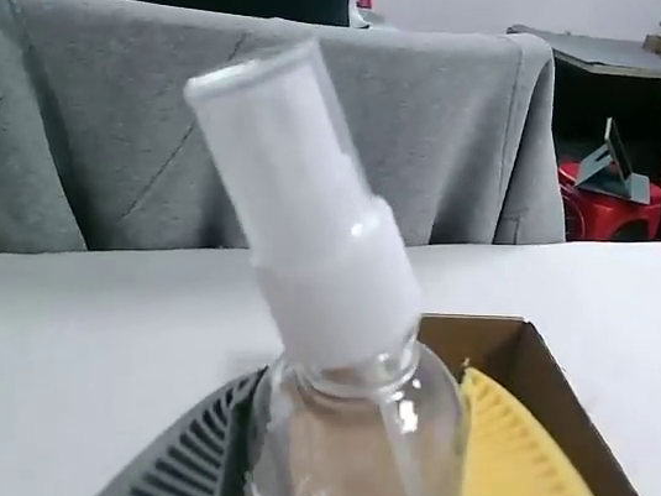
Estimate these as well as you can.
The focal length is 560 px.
distance from the surface at (0,125) to the surface at (289,374)? (in inches)
Answer:
16.8 inches
What distance separates the surface at (230,254) from the camera? (in inches)
Answer:
19.4 inches
Is the surface at (188,158) more than 7.7 inches from where the picture was taken?
Answer:
Yes
Based on this photo, what's the distance between the surface at (1,320) and the surface at (370,234)? (in inches)
Answer:
15.6 inches
What is the distance between the camera and the surface at (289,374)? (in inches)
Answer:
3.9 inches
